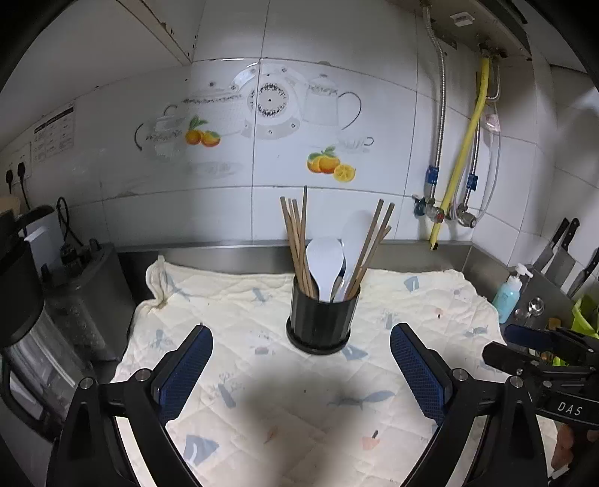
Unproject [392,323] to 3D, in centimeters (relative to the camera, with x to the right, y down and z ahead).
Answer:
(18.4, 12.7, 42.3)

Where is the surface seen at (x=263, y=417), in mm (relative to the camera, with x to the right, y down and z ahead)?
(-47, 203, 247)

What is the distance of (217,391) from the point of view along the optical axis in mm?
272

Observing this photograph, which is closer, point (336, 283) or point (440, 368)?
point (440, 368)

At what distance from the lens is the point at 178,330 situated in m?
0.36

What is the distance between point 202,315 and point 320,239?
261mm

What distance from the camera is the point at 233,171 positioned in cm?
38.0

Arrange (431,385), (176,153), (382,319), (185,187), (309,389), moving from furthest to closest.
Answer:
(382,319) → (185,187) → (176,153) → (309,389) → (431,385)

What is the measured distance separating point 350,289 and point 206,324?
0.26 metres

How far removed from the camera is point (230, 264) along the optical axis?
437 millimetres

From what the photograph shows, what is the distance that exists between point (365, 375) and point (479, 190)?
600mm

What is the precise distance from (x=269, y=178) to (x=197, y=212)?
151mm

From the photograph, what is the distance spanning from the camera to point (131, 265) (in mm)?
381

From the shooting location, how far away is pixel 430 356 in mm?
77

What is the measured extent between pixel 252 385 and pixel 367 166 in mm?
440

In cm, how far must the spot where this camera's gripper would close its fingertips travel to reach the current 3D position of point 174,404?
8.3

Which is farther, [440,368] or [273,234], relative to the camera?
[273,234]

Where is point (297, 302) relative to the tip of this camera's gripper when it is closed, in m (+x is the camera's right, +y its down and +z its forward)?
(-0.004, 0.028, 0.205)

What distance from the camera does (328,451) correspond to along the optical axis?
208 mm

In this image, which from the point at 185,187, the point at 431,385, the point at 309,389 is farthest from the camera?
the point at 185,187

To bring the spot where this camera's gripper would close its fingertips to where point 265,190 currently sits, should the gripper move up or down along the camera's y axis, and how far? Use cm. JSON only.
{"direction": "up", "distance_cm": 16.4}

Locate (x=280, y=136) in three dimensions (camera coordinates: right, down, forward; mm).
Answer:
(-35, -219, 367)

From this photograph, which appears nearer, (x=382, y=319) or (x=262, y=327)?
(x=262, y=327)

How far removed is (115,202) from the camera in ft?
1.12

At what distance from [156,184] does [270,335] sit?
349 mm

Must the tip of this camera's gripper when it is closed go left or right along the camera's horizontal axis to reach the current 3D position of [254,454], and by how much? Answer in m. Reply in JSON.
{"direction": "left", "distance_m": 0.054}

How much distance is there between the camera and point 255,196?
1.355 feet
